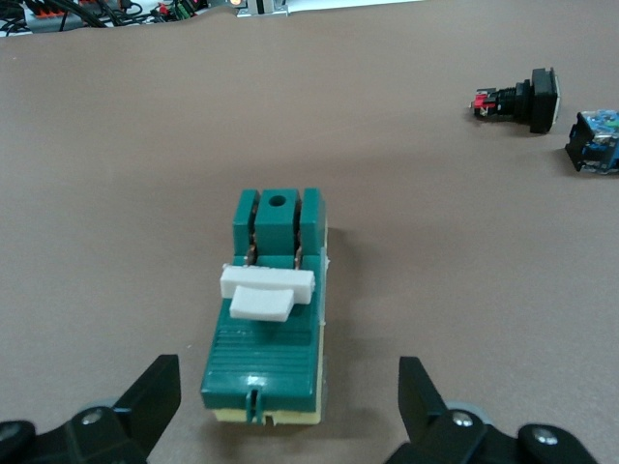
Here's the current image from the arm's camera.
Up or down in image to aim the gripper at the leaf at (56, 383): no leaf in view
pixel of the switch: (267, 359)
